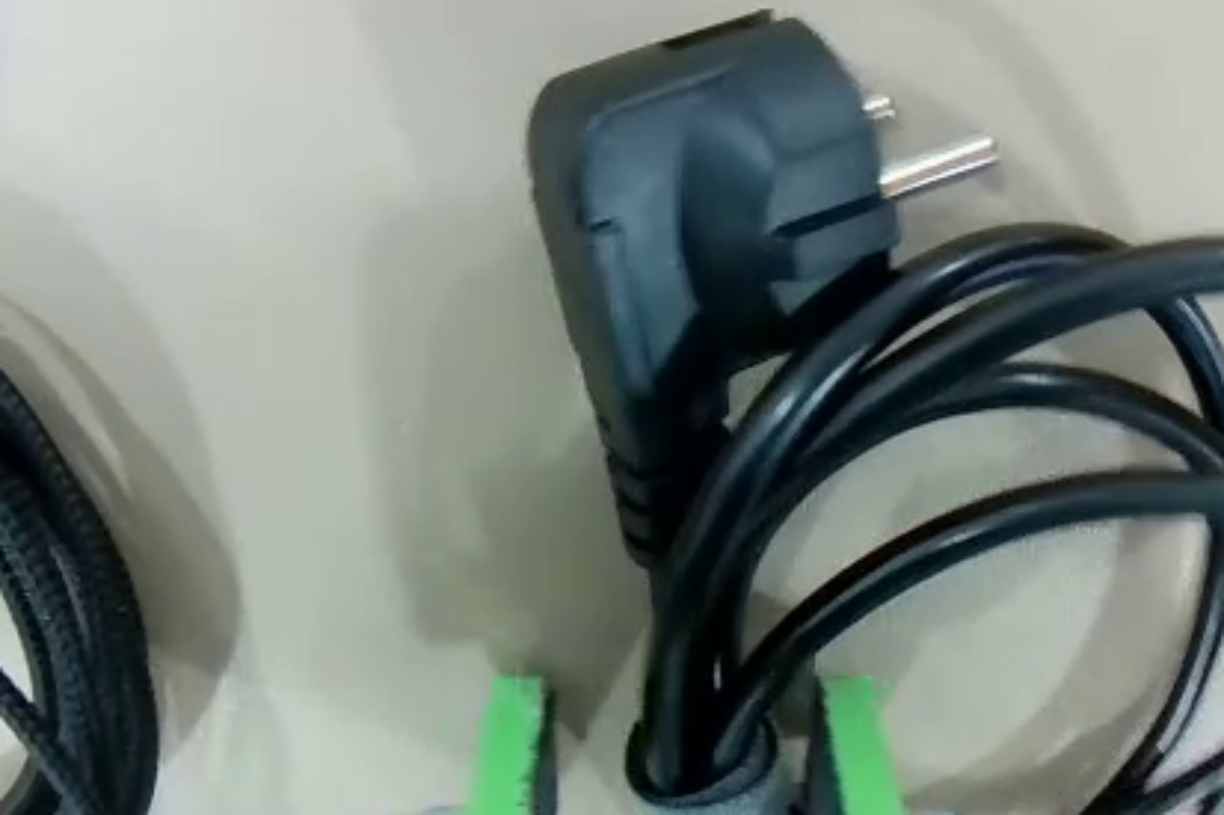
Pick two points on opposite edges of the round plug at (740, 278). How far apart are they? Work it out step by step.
True size: about 3.6 cm
Edge pixels: (566, 326), (900, 235)
Size in the image = sqrt((900 - 566)^2 + (326 - 235)^2) = 346 px
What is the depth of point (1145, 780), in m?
0.16
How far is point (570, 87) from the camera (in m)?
0.10
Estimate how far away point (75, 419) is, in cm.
13.4
